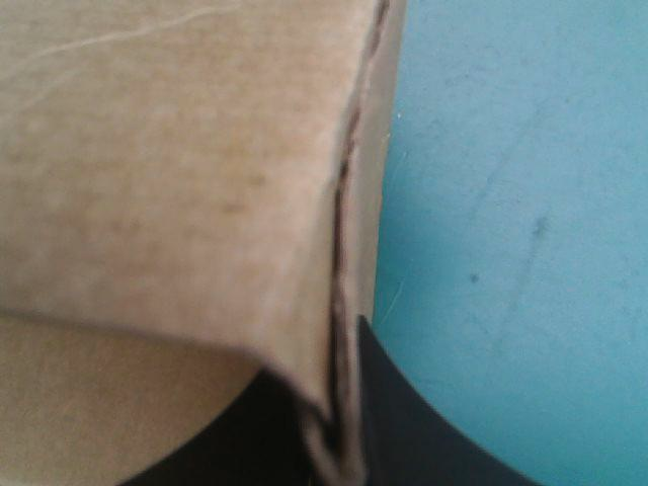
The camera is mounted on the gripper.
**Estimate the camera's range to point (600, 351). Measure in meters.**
about 0.235 m

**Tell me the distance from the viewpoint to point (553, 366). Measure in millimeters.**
about 238 mm

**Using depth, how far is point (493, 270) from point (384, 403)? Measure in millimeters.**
about 173 mm

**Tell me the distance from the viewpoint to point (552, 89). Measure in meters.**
about 0.230 m

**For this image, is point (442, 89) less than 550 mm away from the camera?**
yep

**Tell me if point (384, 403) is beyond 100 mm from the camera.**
nope

